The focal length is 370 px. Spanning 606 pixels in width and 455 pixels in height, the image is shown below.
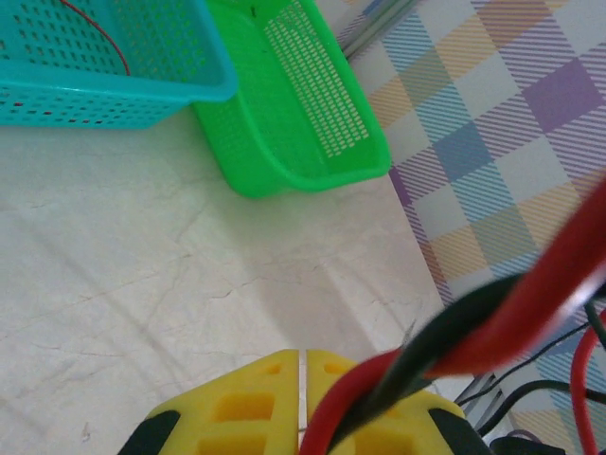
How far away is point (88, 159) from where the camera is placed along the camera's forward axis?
12.68 inches

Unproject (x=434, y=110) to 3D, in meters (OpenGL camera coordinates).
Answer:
(0.274, 0.238, -0.744)

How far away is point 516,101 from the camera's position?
25.50 inches

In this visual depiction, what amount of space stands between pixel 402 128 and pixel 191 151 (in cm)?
52.9

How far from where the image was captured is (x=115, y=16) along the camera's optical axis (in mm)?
388

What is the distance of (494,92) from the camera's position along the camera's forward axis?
0.670m

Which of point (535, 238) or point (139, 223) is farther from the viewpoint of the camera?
point (535, 238)

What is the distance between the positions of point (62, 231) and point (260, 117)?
30.4 cm

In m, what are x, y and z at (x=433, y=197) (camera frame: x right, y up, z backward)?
(0.276, 0.063, -0.756)

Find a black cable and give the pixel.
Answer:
[445,332]

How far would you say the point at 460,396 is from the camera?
1.927 ft

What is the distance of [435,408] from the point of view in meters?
0.064

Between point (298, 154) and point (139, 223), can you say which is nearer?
point (139, 223)

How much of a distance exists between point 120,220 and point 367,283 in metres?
0.344

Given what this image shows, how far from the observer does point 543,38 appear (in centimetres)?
61.5

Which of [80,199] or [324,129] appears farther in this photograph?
[324,129]

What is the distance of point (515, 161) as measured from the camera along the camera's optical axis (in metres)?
0.655

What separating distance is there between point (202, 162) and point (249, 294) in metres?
0.154
